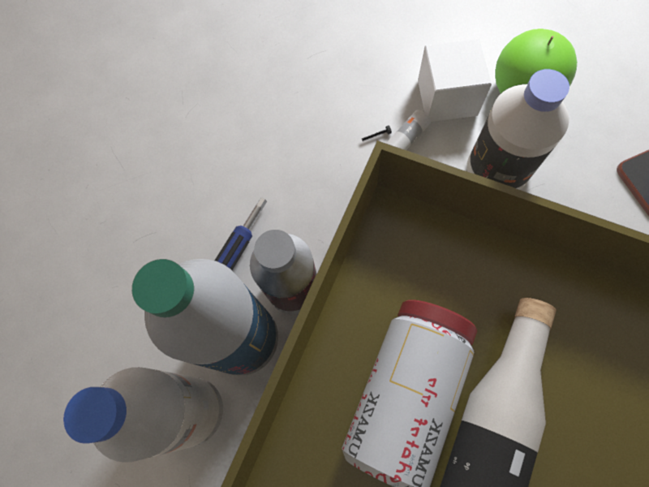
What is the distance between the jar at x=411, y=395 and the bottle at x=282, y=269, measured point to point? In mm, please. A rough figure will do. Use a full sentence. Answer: The jar at x=411, y=395 and the bottle at x=282, y=269 sit about 136 millimeters from each other.
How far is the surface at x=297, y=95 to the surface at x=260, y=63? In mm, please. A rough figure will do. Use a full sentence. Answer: The distance separating the surface at x=297, y=95 and the surface at x=260, y=63 is roughly 64 millimeters.
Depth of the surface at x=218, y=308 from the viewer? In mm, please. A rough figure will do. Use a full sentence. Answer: Along the camera's viewing axis, the surface at x=218, y=308 is 292 millimeters out.
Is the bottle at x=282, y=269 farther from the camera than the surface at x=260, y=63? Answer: no
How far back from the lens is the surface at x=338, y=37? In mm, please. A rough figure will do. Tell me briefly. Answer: The scene depth at the surface at x=338, y=37 is 563 millimeters.
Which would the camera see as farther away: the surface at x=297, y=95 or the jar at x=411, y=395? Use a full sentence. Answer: From the camera's viewpoint, the farther of the surface at x=297, y=95 and the jar at x=411, y=395 is the surface at x=297, y=95.
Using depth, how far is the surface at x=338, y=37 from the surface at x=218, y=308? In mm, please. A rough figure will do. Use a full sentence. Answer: The direct distance between the surface at x=338, y=37 and the surface at x=218, y=308 works out to 400 millimeters.
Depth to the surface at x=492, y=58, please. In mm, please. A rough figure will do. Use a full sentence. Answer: The surface at x=492, y=58 appears at a camera distance of 543 millimeters.
